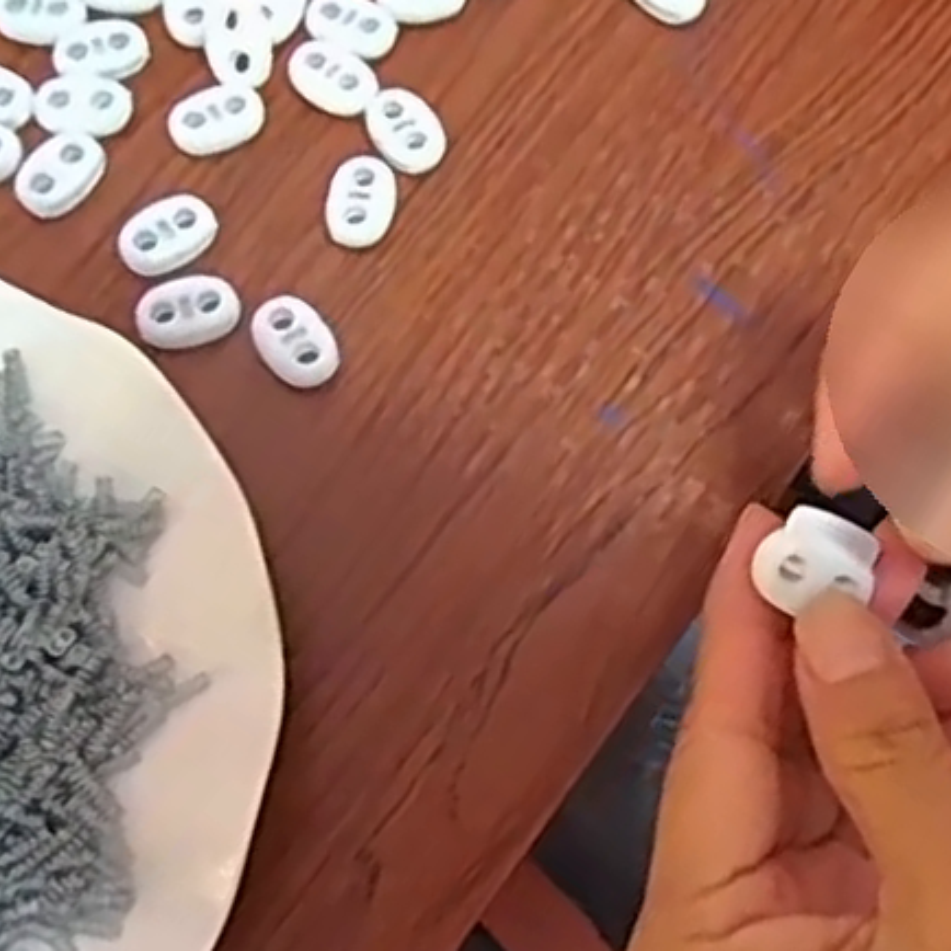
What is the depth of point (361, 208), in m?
0.306
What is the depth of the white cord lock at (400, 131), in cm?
31.5
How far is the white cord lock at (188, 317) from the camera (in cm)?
29.6
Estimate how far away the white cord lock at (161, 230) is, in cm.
30.3
